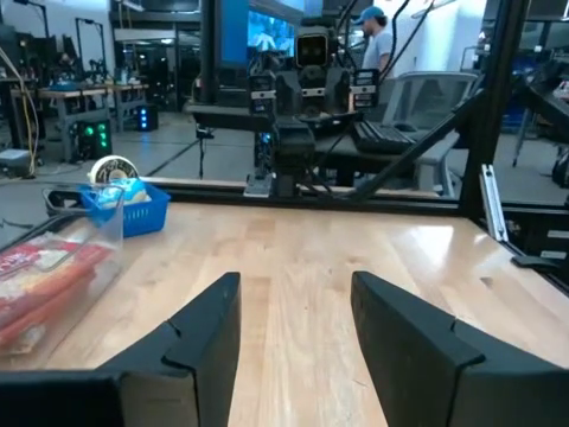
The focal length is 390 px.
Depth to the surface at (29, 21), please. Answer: 419.6 cm
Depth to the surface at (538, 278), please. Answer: 53.3 cm
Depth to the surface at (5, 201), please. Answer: 299.6 cm
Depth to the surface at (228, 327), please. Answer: 8.1 cm
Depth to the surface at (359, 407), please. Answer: 30.4 cm
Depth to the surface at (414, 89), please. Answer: 169.7 cm
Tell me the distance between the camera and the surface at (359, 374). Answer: 33.9 cm
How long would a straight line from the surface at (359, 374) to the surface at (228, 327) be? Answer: 29.3 cm
